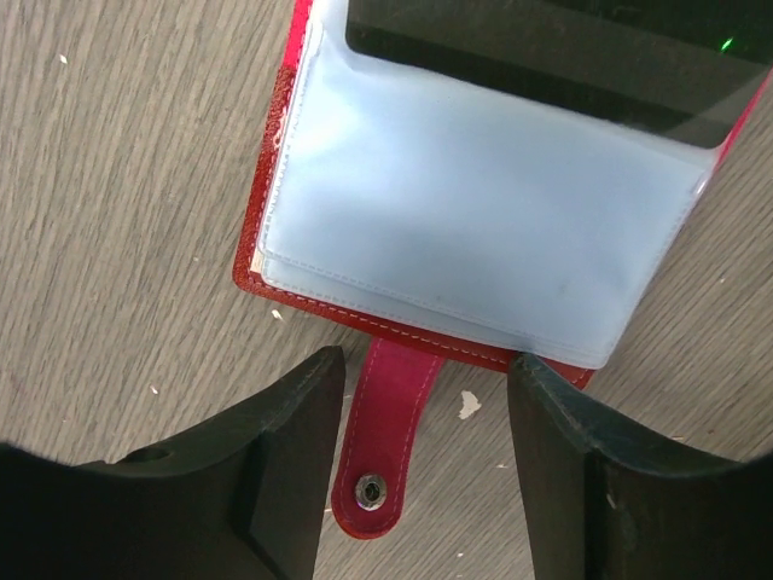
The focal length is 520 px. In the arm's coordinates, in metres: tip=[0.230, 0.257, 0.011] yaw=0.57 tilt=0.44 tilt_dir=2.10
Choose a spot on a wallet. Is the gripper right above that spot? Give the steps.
Wallet: at (469, 212)
Going straight down, the gripper lands at: (421, 359)
Offset right in the image ≈ 0.012 m
Offset up in the image ≈ 0.046 m
Image right, in the arm's axes = (cos(yaw), sin(yaw)) = (cos(0.57), sin(0.57)) = (0.842, 0.540)
Image up, in the arm's axes = (-sin(yaw), cos(yaw)) = (-0.540, 0.842)
Move = offset right × image right + offset up × image up = 0.012 × (0.842, 0.540) + 0.046 × (-0.540, 0.842) = (-0.015, 0.045) m
Target = tip + move = (0.230, 0.257) + (-0.015, 0.045) = (0.215, 0.302) m
Length of the move = √((-0.015)² + 0.045²) = 0.047 m
Lined up (within 0.02 m)? 0.047 ≥ 0.02, so no
